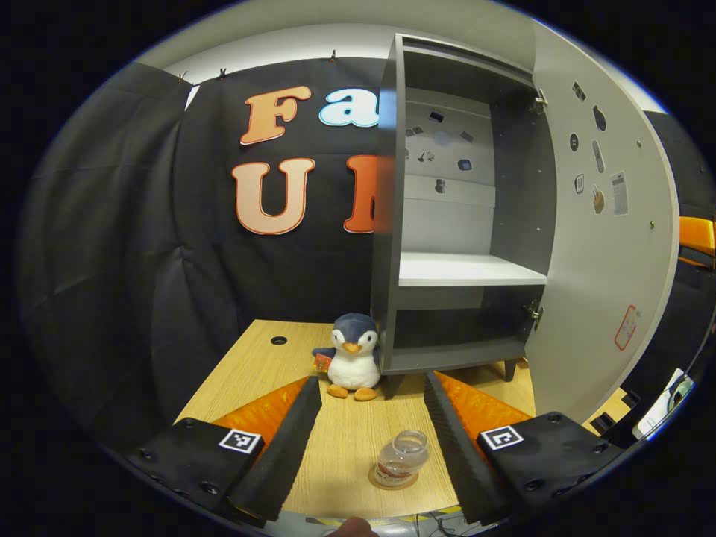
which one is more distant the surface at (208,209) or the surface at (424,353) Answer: The surface at (208,209)
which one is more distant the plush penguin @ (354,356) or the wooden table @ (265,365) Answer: The wooden table
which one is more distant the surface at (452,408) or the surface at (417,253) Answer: The surface at (417,253)
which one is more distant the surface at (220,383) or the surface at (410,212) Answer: The surface at (410,212)
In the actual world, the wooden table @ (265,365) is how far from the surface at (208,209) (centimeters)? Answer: ~68.2 centimetres
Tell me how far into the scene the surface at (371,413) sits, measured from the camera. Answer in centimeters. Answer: ~41.7 centimetres
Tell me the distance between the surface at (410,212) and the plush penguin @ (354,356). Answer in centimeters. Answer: ~44.7 centimetres
